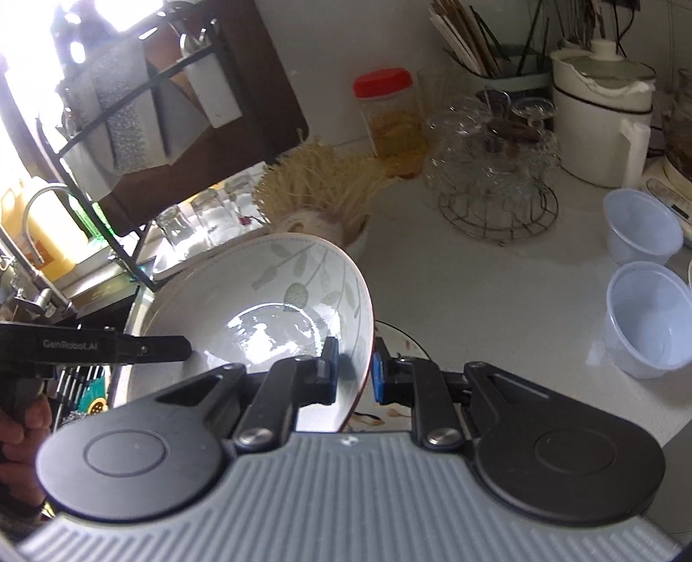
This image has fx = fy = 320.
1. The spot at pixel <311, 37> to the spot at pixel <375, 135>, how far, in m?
~0.197 m
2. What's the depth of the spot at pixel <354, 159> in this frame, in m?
~0.370 m
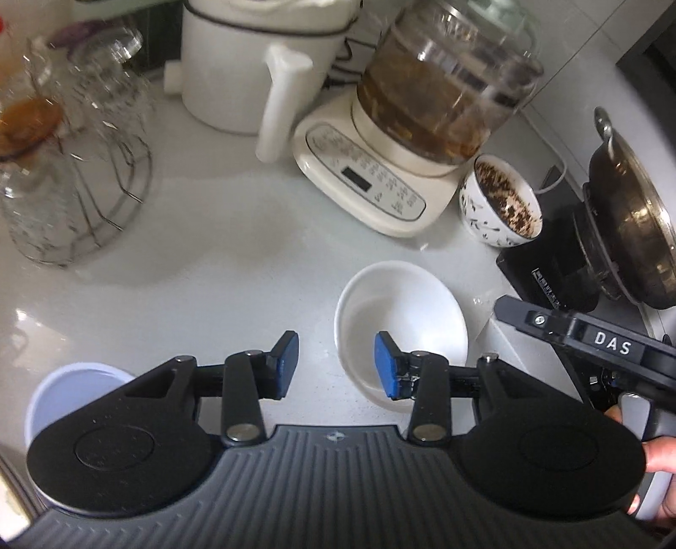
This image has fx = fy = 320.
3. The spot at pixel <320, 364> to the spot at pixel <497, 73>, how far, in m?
~0.288 m
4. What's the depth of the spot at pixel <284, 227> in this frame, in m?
~0.285 m
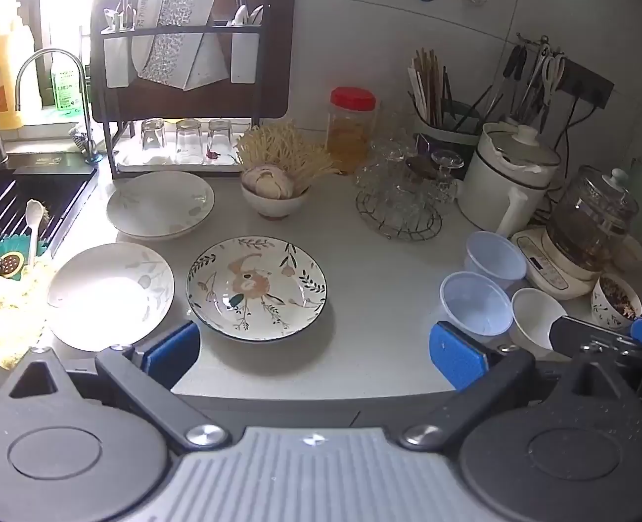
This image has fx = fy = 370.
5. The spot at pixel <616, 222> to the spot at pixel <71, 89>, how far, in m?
~1.178 m
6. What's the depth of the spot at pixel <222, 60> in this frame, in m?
~0.549 m
